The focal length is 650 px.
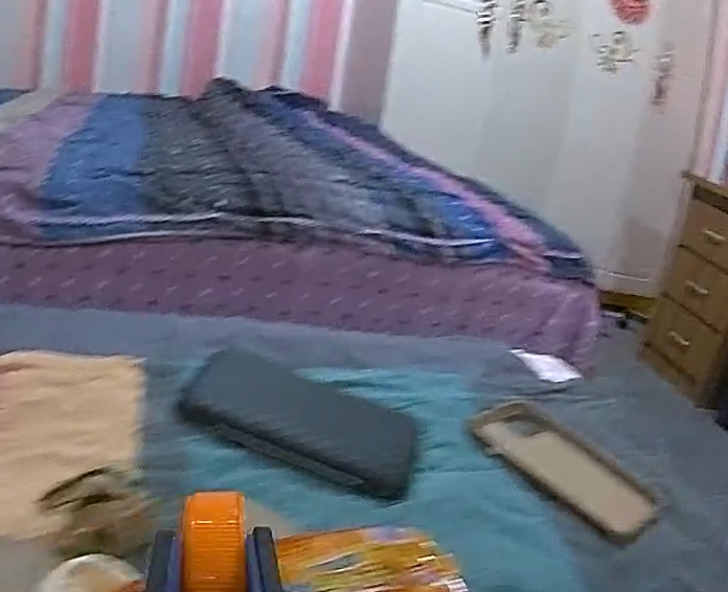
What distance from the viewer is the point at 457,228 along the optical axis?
109.2 cm

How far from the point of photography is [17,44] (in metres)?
2.35

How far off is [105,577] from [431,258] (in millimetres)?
845

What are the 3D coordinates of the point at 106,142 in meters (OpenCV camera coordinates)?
(-0.485, -0.312, 1.169)

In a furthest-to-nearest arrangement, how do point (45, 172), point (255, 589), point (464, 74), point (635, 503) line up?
1. point (464, 74)
2. point (45, 172)
3. point (635, 503)
4. point (255, 589)

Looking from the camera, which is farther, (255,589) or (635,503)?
(635,503)

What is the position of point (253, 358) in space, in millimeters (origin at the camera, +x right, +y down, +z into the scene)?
(-76, 43, 439)

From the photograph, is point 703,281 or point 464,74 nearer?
point 703,281

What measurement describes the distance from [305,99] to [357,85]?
22.9 centimetres

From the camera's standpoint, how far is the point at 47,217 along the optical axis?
840mm

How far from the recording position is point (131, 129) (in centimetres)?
142.1

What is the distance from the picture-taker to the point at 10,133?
1.15 meters

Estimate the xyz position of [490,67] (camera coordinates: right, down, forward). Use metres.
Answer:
(0.514, -0.877, 2.363)

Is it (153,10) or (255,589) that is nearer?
(255,589)

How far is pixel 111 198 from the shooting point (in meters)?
0.91

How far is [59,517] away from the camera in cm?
27.9

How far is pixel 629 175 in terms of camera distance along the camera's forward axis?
268.0cm

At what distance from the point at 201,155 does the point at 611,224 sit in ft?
6.91

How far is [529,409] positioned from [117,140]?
1039mm

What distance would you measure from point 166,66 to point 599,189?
1.91 meters

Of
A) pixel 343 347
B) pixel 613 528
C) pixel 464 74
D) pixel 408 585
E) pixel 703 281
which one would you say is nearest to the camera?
pixel 408 585

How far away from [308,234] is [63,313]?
52.0cm

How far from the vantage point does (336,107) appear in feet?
9.37
